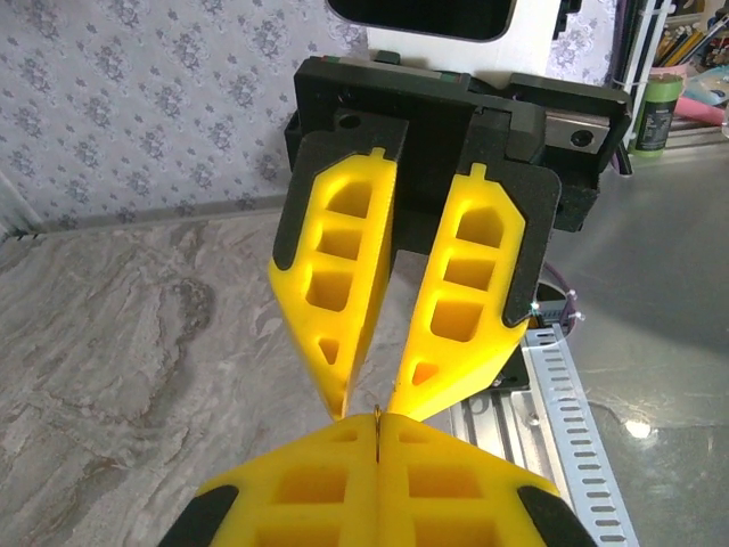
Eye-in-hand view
Judging by depth only, is the spot at pixel (665, 315) nearer to the viewer than the spot at pixel (546, 99)? Reply YES or NO. -> NO
Judging by depth only, is the spot at pixel (239, 189) nearer to the viewer than the spot at pixel (566, 253)? Reply YES or NO. -> NO
Judging by depth only, is the spot at pixel (635, 514) nearer to the viewer than the spot at pixel (698, 286)? Reply YES or NO. -> YES
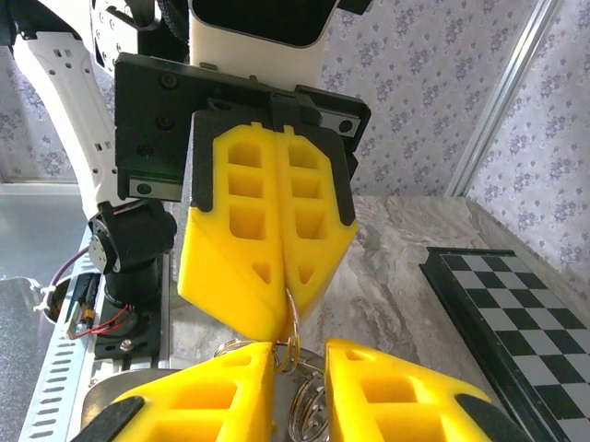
Judging by depth only, is the spot at pixel (158, 61) nearer to the viewer than the spot at pixel (461, 165)? Reply YES or NO. -> YES
Judging by depth only, is the spot at pixel (442, 88) nearer to the viewer than the spot at pixel (383, 382)? Reply YES or NO. -> NO
Judging by depth only, is the spot at pixel (330, 133) nearer to the viewer than the spot at pixel (403, 228)? Reply YES or NO. -> YES
